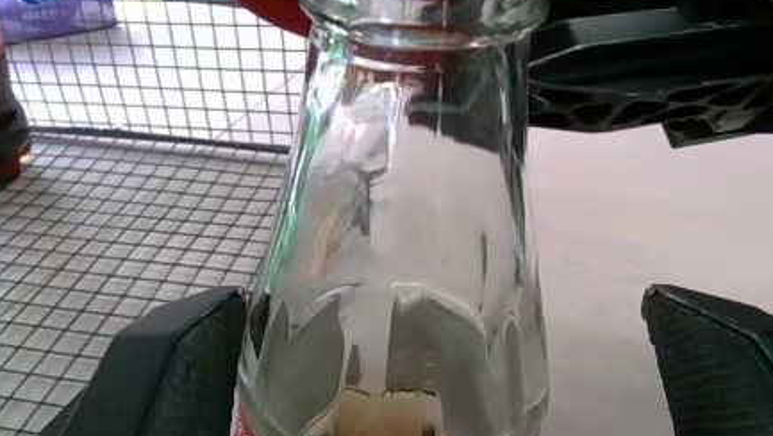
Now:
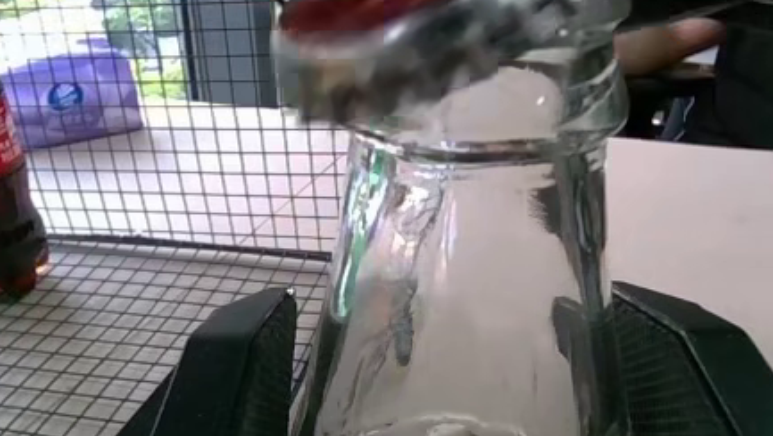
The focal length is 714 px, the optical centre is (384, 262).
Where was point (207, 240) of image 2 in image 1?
[184, 134]
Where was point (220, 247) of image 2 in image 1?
[197, 141]
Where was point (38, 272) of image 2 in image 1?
[22, 161]
